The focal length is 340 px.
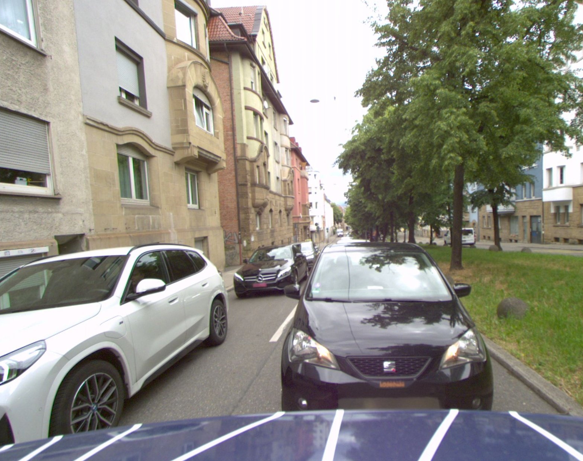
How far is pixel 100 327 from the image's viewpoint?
3.22 metres

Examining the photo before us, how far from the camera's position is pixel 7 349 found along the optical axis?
2790mm

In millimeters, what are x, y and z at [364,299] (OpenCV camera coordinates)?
(1048, 968, 4627)

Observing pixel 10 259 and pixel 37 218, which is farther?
pixel 37 218

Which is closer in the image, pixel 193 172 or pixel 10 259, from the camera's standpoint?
pixel 10 259

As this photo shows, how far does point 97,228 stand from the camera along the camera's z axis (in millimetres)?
9848

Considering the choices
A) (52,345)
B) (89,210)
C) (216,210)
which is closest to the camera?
(52,345)

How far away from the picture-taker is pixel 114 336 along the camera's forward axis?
10.6ft

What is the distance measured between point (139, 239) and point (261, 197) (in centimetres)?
1333

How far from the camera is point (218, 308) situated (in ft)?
18.4

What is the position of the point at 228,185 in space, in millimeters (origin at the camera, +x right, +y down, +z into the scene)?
(-3967, -2927, 23308)

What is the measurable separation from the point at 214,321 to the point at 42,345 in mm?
2726

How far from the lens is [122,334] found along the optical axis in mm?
3295

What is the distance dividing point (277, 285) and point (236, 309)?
122 centimetres

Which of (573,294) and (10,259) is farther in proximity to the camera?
(10,259)

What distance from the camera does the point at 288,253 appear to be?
451 inches

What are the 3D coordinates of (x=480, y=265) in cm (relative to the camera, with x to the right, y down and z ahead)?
(710, 131, 1174)

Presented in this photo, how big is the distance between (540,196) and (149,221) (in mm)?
33157

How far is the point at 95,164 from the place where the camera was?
9.96 m

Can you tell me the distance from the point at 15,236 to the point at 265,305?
529cm

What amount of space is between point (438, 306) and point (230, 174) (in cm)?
2144

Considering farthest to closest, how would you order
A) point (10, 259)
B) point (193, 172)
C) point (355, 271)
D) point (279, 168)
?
1. point (279, 168)
2. point (193, 172)
3. point (10, 259)
4. point (355, 271)

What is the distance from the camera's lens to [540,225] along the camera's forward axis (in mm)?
29565
